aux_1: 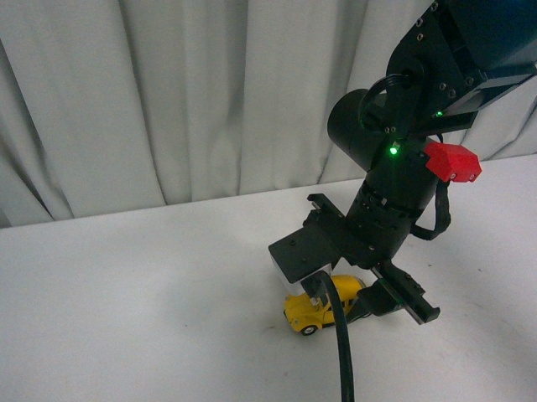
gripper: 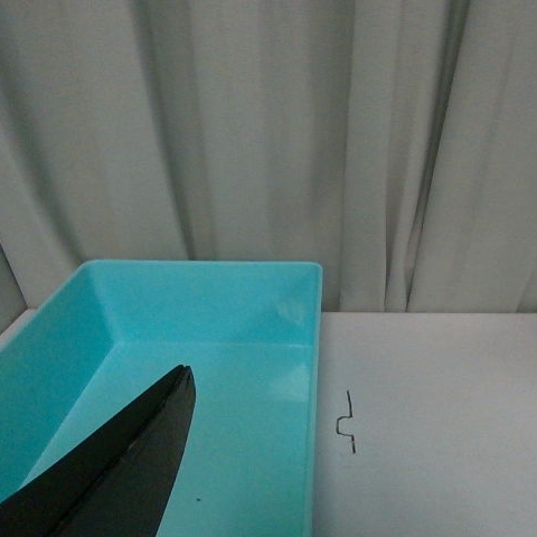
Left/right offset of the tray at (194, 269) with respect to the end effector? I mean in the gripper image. Left by 14.2 cm
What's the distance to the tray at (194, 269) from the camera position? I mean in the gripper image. Around 45.1 cm
